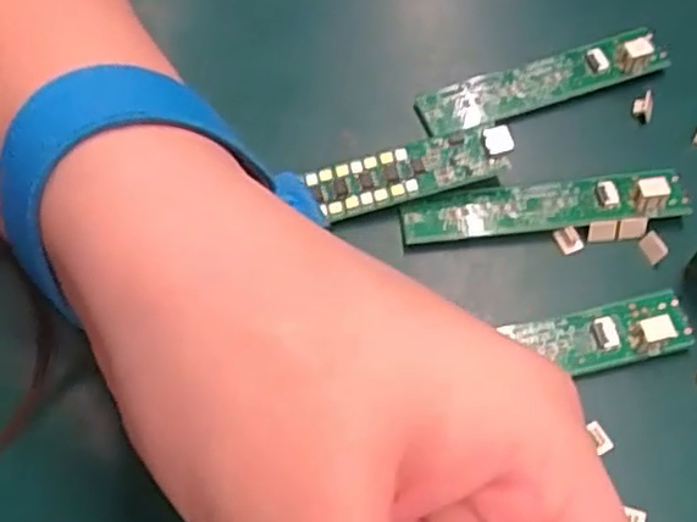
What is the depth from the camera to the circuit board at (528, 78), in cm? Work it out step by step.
Edge pixels: (420, 121), (662, 49)
Physical size across the line of sight ≈ 7.9 cm
Size in pixels = √((662 − 420)² + (121 − 49)²) = 252 px
Focal length ≈ 780 px
Distance from the camera = focal length × physical size ÷ size in pixels = 780 × 7.9 ÷ 252 = 24.5 cm
